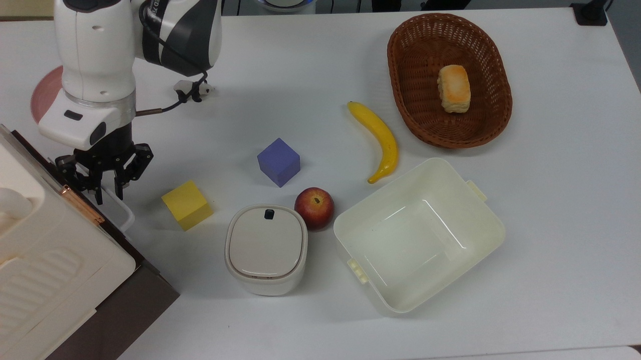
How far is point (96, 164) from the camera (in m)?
0.65
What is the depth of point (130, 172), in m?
0.72
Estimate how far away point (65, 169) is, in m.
0.64
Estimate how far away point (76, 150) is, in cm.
64.9
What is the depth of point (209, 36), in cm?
59.0
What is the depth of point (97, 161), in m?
0.65
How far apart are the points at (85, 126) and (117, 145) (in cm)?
8.0
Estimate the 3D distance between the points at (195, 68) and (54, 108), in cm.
18.0
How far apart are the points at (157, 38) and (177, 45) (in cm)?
2.5
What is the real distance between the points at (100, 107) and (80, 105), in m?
0.02
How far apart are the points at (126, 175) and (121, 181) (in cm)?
1.3
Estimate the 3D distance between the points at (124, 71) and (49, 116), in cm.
10.7
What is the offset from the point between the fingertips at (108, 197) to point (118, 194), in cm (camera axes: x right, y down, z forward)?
1.9, -0.5, -0.4
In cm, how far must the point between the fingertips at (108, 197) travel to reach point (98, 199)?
2.5
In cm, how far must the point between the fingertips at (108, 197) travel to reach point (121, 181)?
5.1
